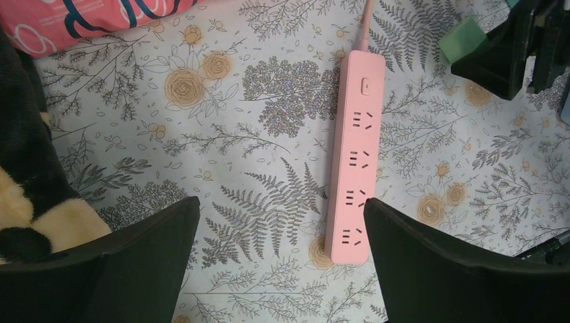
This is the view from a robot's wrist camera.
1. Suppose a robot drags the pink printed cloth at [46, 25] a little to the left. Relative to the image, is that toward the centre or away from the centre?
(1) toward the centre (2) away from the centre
(2) away from the centre
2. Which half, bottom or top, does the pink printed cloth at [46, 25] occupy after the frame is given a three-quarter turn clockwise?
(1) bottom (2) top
(1) bottom
